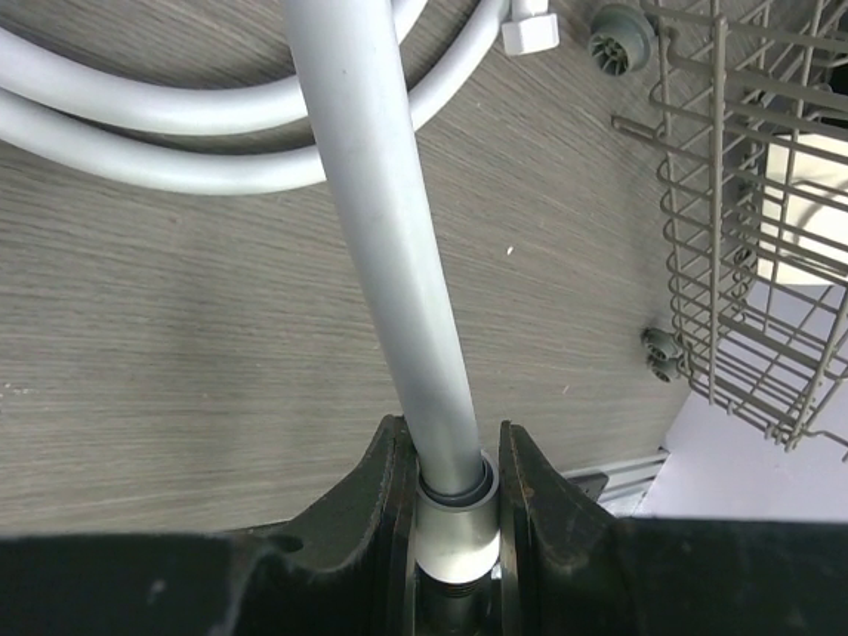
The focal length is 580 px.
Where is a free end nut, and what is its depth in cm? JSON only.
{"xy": [529, 36], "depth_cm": 24.5}
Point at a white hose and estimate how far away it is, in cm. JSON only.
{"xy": [33, 73], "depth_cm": 14.8}
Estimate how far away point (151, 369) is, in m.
0.232
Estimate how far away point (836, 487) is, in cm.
72.4
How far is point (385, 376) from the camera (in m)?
0.333
